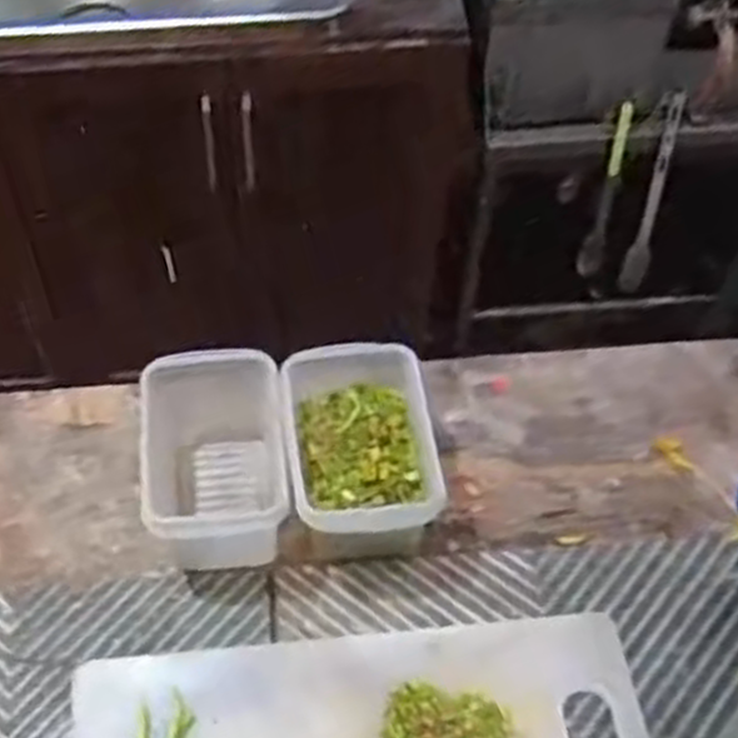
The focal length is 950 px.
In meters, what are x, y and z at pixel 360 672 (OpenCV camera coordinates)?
(-0.006, 0.222, 0.675)

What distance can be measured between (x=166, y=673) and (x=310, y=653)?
4.17 inches

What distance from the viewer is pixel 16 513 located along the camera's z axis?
749mm

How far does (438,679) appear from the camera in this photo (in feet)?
2.227

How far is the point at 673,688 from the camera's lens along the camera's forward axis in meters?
0.677

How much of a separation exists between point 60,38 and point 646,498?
1007mm

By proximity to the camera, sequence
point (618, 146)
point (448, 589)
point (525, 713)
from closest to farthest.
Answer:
point (525, 713) < point (448, 589) < point (618, 146)

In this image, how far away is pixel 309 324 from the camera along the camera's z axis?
1524mm

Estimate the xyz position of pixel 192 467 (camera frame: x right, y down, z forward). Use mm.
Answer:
(-150, 84, 787)

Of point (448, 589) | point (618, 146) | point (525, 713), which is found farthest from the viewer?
point (618, 146)

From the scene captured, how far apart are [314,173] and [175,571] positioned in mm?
819

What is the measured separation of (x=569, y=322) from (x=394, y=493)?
1.403 metres

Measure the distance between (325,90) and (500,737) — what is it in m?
0.970

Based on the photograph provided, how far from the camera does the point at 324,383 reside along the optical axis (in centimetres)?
87.6

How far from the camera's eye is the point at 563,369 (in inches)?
33.97

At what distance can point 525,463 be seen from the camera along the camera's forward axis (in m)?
0.808

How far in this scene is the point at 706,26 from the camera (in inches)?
53.79

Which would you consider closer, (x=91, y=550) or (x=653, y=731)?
(x=653, y=731)

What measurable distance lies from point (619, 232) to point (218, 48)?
0.641 metres

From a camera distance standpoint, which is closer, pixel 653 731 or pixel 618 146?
pixel 653 731

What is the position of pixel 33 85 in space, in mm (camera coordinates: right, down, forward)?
(-479, -393, 1375)

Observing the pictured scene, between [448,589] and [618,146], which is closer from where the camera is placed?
[448,589]

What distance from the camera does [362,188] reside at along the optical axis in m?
1.432
